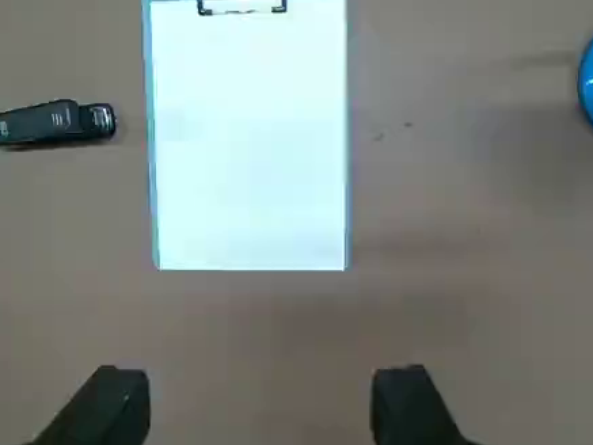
camera depth of point (75, 387): 25.0 in
the clip at (242, 2) camera depth: 21.7 in
the clipboard at (151, 111) camera distance: 22.8 in
distance from camera to point (183, 141): 22.8 in
range to point (42, 95): 23.1 in
distance between point (42, 95) and the clip at (242, 2): 9.8 in
